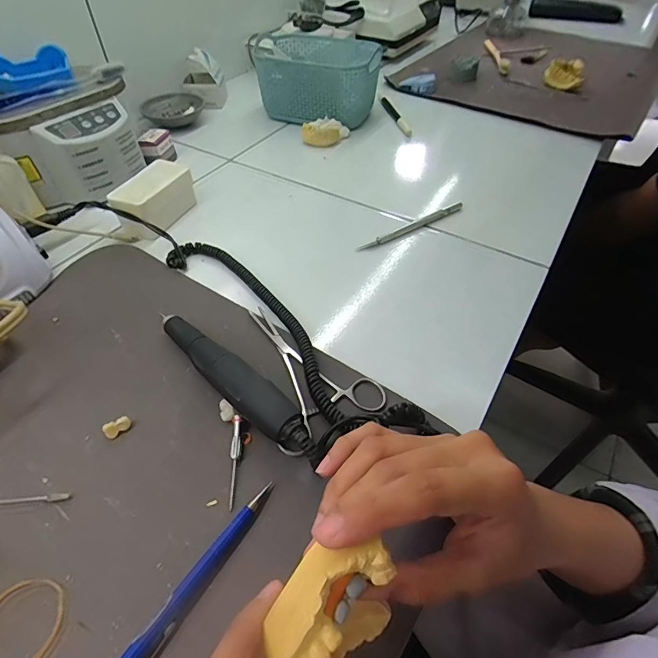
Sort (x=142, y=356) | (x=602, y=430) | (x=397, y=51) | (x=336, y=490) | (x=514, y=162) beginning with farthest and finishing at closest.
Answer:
(x=602, y=430)
(x=397, y=51)
(x=514, y=162)
(x=142, y=356)
(x=336, y=490)

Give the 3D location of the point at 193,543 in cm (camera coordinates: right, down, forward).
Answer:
(-7.7, 12.2, 23.9)

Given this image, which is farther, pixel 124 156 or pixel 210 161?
pixel 210 161

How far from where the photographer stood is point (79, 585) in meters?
0.224

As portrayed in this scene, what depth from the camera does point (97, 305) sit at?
35.4 centimetres

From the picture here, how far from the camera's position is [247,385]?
0.905 feet

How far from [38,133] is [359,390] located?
1.308 ft

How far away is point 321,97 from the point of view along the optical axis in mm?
562

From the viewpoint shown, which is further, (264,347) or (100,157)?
(100,157)

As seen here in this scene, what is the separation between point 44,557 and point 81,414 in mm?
91

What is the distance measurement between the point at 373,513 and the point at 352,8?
845 mm

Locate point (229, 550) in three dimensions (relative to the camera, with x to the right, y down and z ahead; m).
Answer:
(-0.056, 0.123, 0.234)

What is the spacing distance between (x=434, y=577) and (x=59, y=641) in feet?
0.614

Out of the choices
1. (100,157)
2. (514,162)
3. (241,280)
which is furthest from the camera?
(514,162)

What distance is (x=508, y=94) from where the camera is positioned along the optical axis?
694 mm

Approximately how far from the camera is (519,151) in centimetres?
65.9

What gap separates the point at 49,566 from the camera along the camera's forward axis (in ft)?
0.755

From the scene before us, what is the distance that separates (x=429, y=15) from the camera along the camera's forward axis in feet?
2.543

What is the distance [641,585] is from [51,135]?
23.90 inches

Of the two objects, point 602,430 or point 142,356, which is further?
point 602,430

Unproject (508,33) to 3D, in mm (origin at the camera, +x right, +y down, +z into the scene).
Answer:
(374, -614, 874)

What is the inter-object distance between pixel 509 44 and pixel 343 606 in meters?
1.064

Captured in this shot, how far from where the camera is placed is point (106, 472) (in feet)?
0.875
